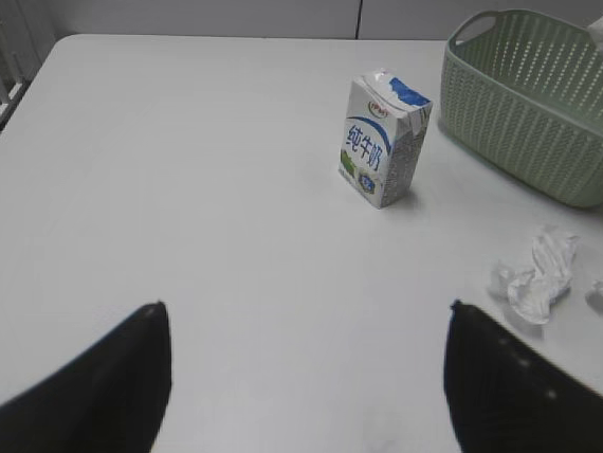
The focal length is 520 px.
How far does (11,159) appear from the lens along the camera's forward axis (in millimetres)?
510

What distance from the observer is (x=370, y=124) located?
43.7 cm

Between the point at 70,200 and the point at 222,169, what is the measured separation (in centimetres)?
14.2

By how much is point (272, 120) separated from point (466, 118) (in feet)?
0.671

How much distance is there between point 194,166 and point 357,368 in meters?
0.258

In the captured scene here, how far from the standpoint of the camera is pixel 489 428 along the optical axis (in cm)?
9.8

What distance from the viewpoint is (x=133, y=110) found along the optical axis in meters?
0.572

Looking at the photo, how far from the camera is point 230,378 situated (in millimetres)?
369

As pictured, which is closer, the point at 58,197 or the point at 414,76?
the point at 58,197

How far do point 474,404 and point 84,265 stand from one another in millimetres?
387

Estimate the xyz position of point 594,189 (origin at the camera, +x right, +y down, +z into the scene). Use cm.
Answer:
(25.8, -3.3, 46.3)

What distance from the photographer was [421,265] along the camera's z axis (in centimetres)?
44.5

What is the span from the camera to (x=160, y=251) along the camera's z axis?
0.441 metres

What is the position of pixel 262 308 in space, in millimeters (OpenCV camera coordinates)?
(-30, 64, 409)

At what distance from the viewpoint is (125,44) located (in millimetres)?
665

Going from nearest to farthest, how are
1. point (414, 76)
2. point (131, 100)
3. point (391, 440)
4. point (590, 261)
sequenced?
1. point (391, 440)
2. point (590, 261)
3. point (131, 100)
4. point (414, 76)

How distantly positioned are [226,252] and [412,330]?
0.541 feet

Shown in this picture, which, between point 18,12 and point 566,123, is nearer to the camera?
point 566,123

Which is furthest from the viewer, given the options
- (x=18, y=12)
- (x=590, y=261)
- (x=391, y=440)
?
(x=18, y=12)

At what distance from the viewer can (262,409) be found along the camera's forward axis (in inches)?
14.02

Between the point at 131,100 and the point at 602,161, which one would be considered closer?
the point at 602,161

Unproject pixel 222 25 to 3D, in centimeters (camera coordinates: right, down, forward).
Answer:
(-10.6, -26.9, 68.7)

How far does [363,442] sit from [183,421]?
118 millimetres
